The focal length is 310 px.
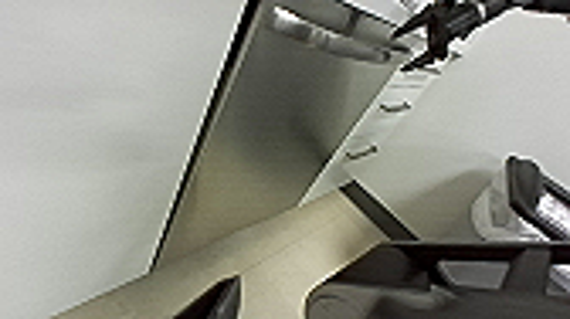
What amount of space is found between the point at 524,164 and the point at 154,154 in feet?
3.427

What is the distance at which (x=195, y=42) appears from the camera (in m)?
0.416

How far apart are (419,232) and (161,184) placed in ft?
4.176

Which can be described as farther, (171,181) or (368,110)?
(368,110)

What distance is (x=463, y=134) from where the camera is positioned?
4.105ft

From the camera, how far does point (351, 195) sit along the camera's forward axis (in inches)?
65.29

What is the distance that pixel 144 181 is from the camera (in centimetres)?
54.8

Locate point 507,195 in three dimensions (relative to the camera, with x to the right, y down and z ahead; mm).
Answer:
(603, 99, 835)

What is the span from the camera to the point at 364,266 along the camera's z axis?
414 millimetres

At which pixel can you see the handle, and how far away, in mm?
(327, 35), 509 mm

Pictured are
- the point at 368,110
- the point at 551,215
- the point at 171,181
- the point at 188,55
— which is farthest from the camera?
the point at 368,110

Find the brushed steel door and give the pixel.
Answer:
(273, 144)

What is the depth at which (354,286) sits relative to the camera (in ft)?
1.172

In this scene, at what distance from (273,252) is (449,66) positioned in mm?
1003

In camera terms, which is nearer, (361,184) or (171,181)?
(171,181)

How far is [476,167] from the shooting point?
4.096ft

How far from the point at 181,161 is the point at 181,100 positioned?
0.464 ft

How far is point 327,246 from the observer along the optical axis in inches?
51.59

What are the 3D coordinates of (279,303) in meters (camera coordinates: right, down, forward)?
(-0.014, 0.475, 1.009)
